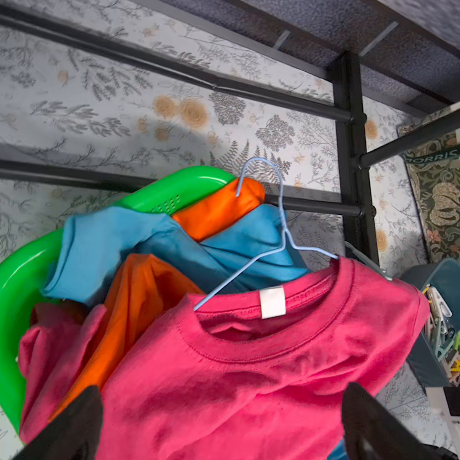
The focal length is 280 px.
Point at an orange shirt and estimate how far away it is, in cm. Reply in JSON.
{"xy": [215, 211], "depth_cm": 30.9}
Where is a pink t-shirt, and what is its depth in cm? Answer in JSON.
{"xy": [224, 390], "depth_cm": 23.5}
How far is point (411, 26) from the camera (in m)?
0.46
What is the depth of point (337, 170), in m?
0.50
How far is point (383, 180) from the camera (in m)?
0.54
